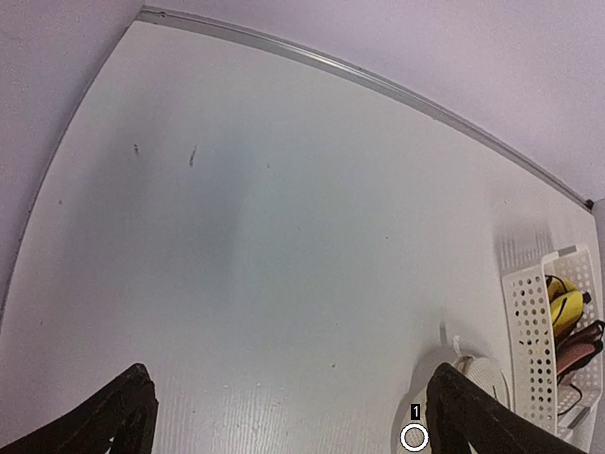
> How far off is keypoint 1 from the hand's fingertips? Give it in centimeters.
Estimated at 29.2 cm.
